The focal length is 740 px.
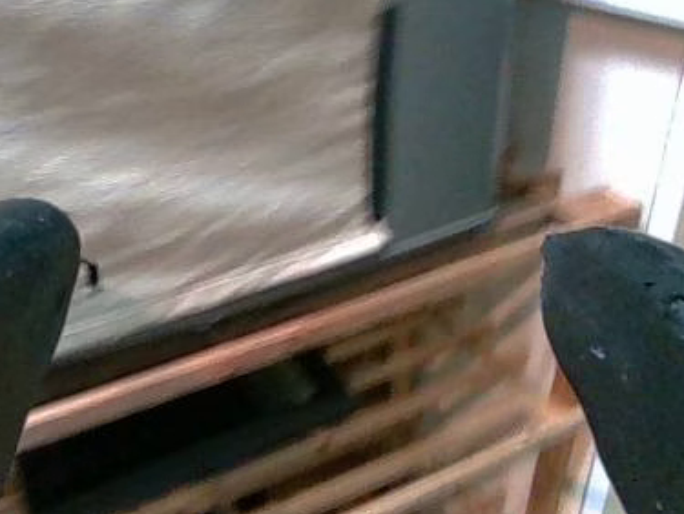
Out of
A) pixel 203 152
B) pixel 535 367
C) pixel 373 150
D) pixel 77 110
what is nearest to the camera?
pixel 77 110

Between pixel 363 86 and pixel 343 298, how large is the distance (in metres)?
0.129

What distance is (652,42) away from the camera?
0.449m

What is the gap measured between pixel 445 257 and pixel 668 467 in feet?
1.302

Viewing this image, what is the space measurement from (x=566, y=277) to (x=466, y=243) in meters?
0.384

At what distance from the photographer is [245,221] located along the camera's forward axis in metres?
0.370

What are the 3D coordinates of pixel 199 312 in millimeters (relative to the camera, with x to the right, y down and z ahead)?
(-73, 28, 378)

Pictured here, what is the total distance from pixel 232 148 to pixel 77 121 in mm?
77

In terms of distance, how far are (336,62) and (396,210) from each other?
0.103m

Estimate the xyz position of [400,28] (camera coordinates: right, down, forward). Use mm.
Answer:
(29, -114, 366)

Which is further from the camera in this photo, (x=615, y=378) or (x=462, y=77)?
(x=462, y=77)

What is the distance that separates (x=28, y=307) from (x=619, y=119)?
18.33 inches

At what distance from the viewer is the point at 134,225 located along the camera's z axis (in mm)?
337

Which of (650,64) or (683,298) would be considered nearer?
(683,298)

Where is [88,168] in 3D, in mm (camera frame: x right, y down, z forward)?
(-111, -38, 311)

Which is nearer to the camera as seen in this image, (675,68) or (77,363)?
(77,363)

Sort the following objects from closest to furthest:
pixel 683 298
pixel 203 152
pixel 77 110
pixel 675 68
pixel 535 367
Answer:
pixel 683 298
pixel 77 110
pixel 203 152
pixel 675 68
pixel 535 367

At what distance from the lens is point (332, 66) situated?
354mm

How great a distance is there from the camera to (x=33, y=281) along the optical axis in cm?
8.3

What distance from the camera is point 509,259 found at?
0.498 meters

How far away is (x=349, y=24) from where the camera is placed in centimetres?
34.7

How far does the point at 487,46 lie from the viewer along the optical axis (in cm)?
41.2

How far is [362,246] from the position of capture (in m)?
0.420
